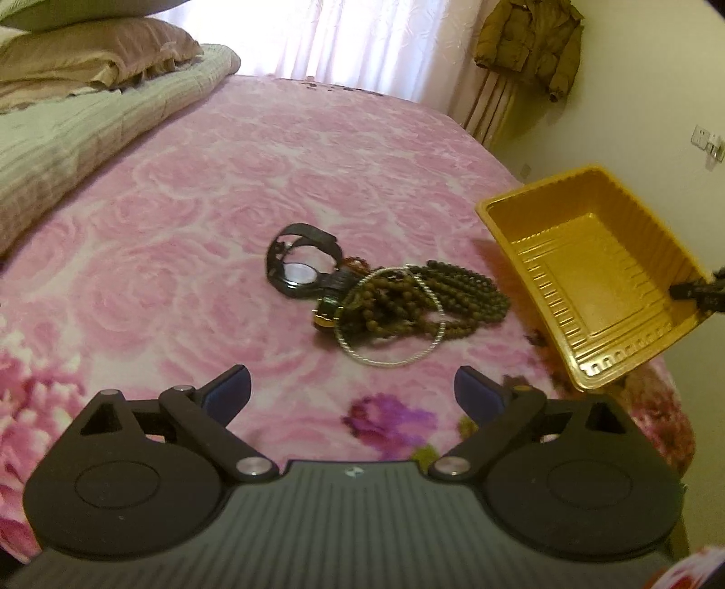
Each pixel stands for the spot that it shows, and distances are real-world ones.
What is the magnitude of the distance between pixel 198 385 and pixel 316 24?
182.5 centimetres

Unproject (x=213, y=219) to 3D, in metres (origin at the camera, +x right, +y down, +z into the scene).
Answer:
(-0.144, -0.068, 0.319)

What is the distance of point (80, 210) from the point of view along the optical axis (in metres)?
0.275

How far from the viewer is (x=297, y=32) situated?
53.79 inches

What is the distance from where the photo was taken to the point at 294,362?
218 mm

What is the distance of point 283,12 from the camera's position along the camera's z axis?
4.215ft

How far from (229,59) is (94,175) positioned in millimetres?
857

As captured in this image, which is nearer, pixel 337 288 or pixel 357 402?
pixel 357 402

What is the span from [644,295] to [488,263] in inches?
7.90

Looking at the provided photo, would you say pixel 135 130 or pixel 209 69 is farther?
pixel 209 69

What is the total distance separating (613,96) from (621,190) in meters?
1.430

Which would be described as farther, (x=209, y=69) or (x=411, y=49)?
(x=411, y=49)

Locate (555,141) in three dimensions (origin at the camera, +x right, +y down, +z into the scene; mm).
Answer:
(1132, -820, 1532)

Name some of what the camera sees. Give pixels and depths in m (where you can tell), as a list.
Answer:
- silver bangle [389,317]
- black watch [298,267]: 0.290 m
- bed [204,190]: 0.360 m

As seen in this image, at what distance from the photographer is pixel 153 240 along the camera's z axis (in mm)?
272

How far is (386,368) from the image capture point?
23.2 cm

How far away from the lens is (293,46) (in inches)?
55.89

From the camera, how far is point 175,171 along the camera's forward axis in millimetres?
382
